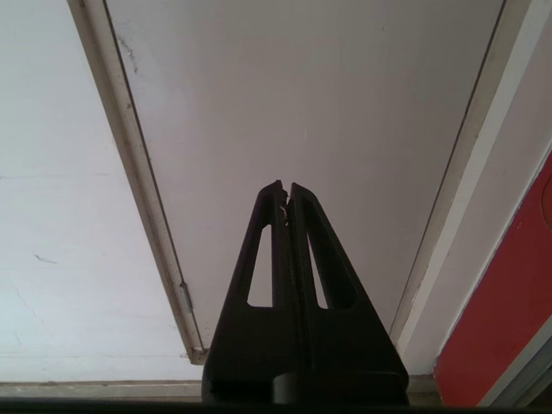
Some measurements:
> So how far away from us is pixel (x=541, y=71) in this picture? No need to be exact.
Depth: 51 centimetres.
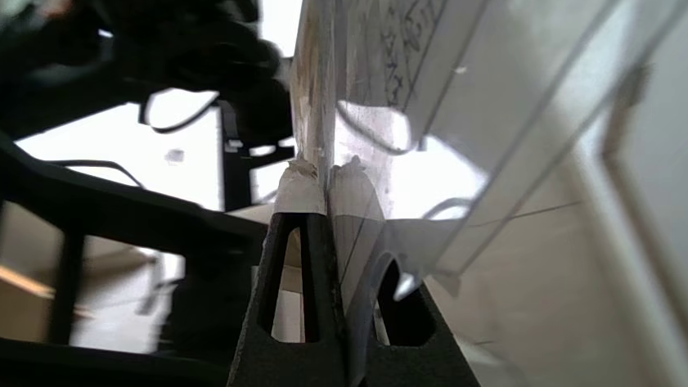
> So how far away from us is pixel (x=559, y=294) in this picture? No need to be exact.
Depth: 133 centimetres.
